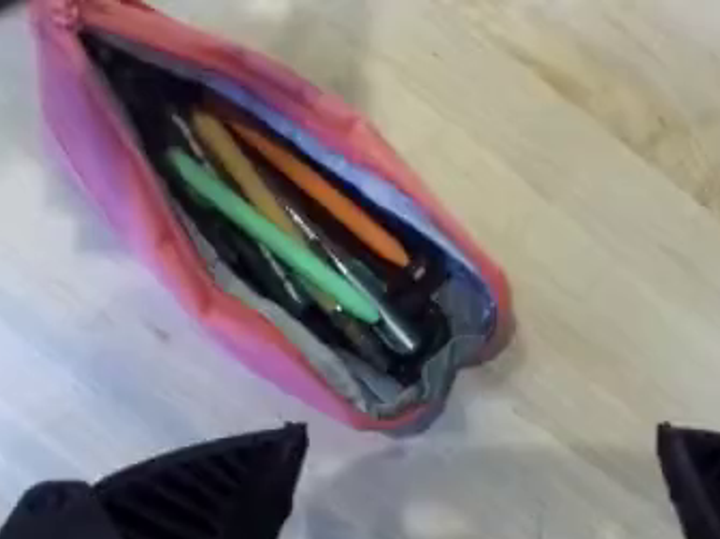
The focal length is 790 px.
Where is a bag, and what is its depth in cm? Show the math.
Position in the image: (112, 46)
Edges: (159, 276), (347, 106)
Apparent span = sqrt((347 - 159)^2 + (276 - 106)^2) = 253 px
Physical span: about 9.6 cm
Depth = focal length * physical span / apparent span = 790 * 9.6 / 253 = 30.0 cm
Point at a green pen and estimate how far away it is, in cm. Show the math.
Position in the image: (203, 183)
Edges: (168, 155), (377, 320)
Apparent span = sqrt((377 - 168)^2 + (320 - 155)^2) = 266 px
Physical span: about 11.1 cm
Depth = focal length * physical span / apparent span = 790 * 11.1 / 266 = 33.0 cm
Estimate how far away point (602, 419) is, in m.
0.385
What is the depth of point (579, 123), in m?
0.392
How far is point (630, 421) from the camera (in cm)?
38.6
